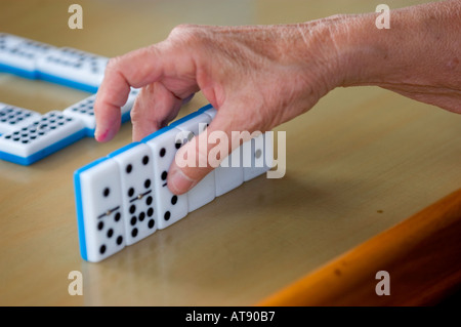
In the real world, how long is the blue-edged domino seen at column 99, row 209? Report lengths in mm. 50 millimetres
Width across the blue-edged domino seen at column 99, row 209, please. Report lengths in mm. 23 millimetres
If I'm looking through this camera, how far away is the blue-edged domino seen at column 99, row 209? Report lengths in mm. 666 millimetres
